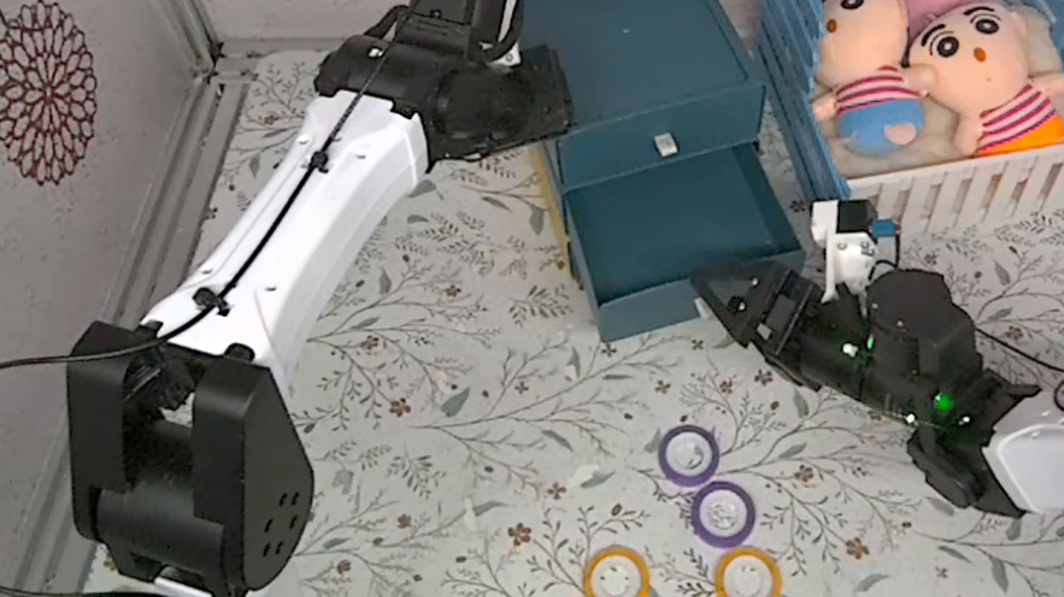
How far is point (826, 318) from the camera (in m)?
0.79
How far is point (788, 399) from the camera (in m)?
0.96
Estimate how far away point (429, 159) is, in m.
0.63
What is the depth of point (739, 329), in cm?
77.6
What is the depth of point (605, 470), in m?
0.92
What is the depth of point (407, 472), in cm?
91.3
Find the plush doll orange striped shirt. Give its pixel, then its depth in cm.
(975, 60), 102.6 cm
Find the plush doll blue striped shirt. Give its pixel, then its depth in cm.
(883, 115), 103.4 cm
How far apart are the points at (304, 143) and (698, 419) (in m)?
0.50
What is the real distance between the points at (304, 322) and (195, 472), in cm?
8.4
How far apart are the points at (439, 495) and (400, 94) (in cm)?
44.4
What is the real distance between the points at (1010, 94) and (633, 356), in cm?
44.5
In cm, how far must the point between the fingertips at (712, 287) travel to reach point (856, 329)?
13.8
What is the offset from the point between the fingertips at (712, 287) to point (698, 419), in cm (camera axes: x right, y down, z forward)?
-0.8, 12.9, 7.9
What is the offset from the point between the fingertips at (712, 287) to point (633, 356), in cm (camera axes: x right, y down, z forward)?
-6.8, 8.1, 11.8
